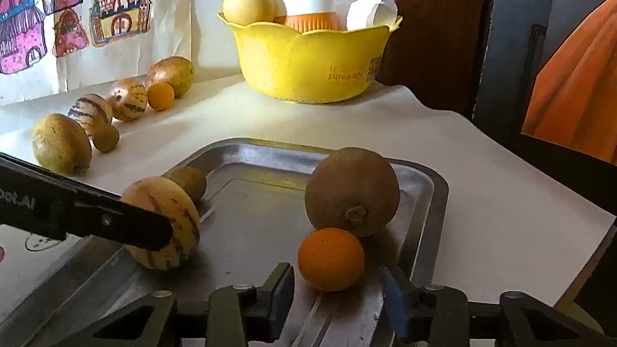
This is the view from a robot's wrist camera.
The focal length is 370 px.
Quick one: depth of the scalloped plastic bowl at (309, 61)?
35.8 cm
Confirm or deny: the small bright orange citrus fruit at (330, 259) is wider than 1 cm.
yes
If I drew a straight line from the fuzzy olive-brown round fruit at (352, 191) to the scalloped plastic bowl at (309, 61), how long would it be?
21.1 cm
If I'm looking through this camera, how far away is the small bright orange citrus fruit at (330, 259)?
17.1 cm
